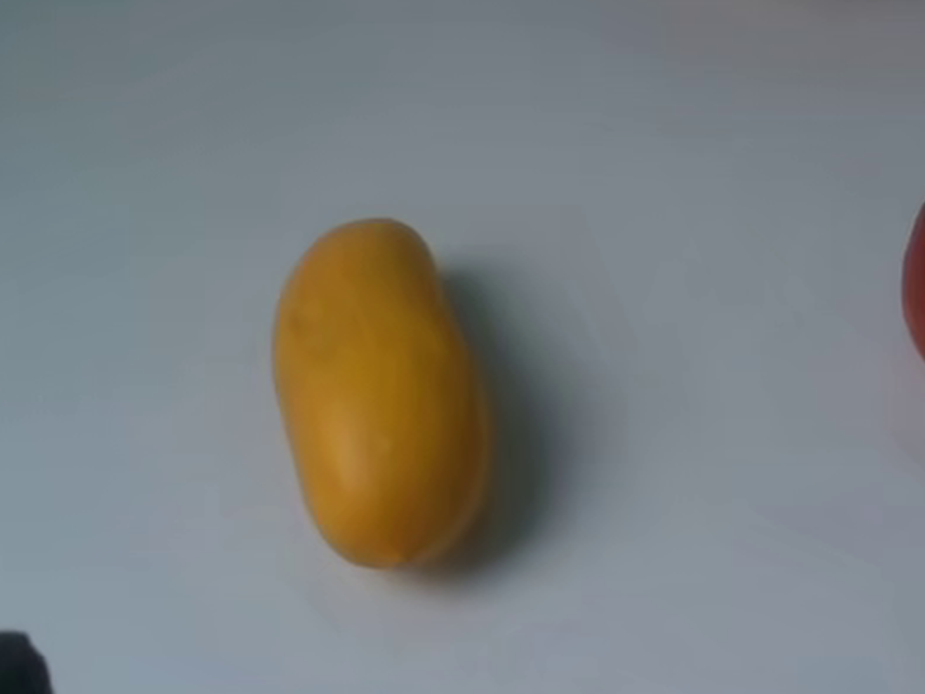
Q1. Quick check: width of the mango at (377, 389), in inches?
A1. Approximately 2.3 in.

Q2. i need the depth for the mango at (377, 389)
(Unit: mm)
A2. Approximately 402 mm.

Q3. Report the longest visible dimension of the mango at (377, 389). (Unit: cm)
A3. Approximately 11.1 cm.

